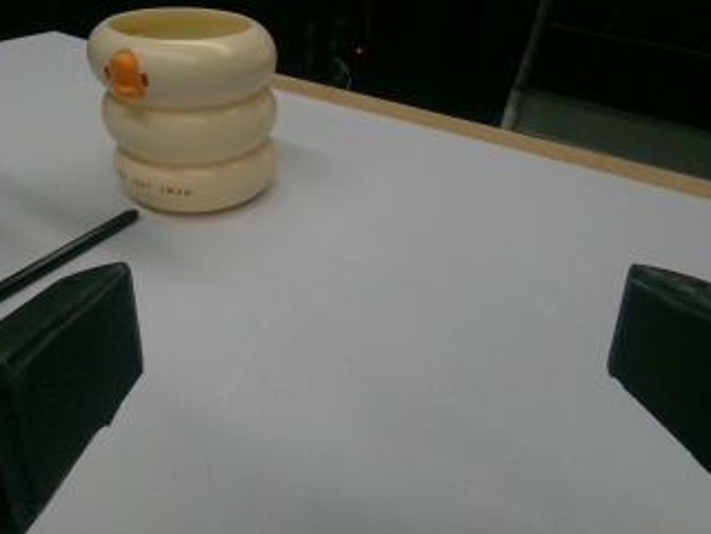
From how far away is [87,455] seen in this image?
0.540 ft

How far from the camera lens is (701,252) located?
303 mm

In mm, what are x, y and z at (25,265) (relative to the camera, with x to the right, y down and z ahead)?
(-170, -1, 240)

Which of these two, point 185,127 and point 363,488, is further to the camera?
point 185,127

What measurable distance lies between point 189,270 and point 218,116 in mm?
84

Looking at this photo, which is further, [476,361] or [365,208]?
[365,208]

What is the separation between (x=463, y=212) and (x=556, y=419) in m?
0.154

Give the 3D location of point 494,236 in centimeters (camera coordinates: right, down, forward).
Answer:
(8.4, -1.8, 29.7)

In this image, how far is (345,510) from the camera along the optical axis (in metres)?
0.159

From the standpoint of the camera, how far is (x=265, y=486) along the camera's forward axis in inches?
6.40

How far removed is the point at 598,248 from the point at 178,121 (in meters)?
0.252

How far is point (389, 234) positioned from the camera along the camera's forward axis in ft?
0.947

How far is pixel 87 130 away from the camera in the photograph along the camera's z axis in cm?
36.9

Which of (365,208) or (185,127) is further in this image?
(365,208)

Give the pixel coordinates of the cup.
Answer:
[181,107]

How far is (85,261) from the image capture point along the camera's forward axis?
0.246 meters

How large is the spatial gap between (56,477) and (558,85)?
171.2 centimetres

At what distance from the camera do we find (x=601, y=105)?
1489 millimetres
